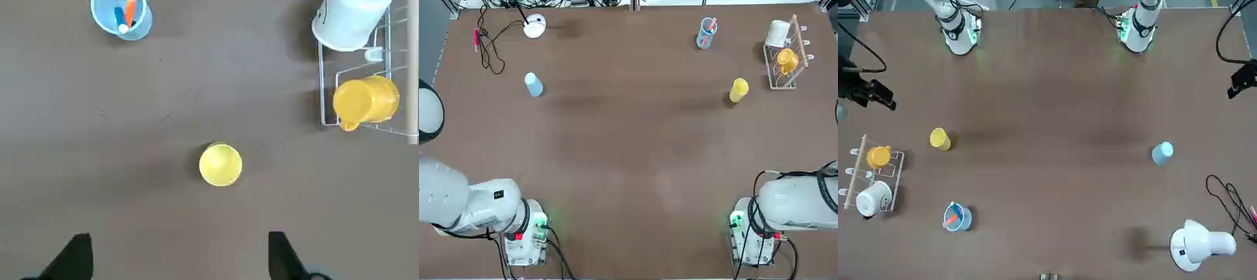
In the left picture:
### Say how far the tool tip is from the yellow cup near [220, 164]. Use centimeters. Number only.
39.0

